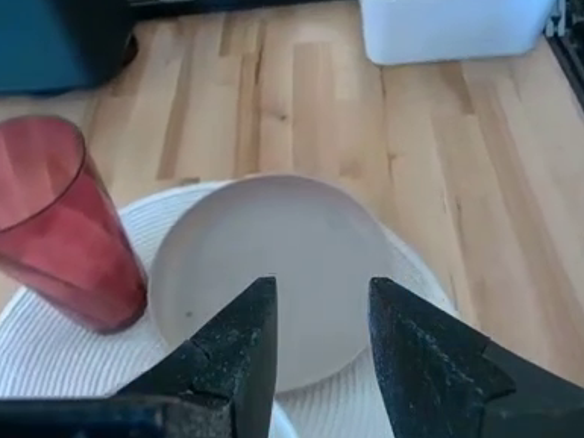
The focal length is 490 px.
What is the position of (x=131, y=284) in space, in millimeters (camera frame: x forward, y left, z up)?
(355, 117, -47)

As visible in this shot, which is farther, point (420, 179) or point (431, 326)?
point (420, 179)

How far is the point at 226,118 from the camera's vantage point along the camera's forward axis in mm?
511

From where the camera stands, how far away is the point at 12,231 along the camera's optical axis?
24.6 cm

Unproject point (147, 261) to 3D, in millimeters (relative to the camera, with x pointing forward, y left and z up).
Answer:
(415, 123, -36)

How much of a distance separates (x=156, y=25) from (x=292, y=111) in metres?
0.254

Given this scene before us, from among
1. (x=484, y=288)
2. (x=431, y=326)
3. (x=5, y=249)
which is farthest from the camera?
(x=484, y=288)

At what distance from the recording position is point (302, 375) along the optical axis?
34.5 cm

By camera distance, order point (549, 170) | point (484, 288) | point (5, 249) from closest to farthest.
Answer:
1. point (5, 249)
2. point (484, 288)
3. point (549, 170)

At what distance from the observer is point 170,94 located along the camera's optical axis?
541 mm

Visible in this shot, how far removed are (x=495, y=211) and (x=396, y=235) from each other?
8.6cm

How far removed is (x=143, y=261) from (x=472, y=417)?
38.4cm

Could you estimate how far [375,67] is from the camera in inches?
21.18

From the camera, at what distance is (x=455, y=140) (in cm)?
46.4

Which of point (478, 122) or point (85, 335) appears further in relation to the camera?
point (478, 122)

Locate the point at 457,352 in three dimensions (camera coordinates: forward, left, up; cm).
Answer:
(7.1, -2.4, -1.9)

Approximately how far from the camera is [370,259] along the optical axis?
39.5cm

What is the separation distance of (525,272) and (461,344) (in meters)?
0.341

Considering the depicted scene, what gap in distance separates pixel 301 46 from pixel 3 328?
42.1 centimetres

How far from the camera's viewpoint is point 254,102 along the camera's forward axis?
1.711ft

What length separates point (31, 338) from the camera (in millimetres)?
376

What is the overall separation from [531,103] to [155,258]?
38.5 centimetres
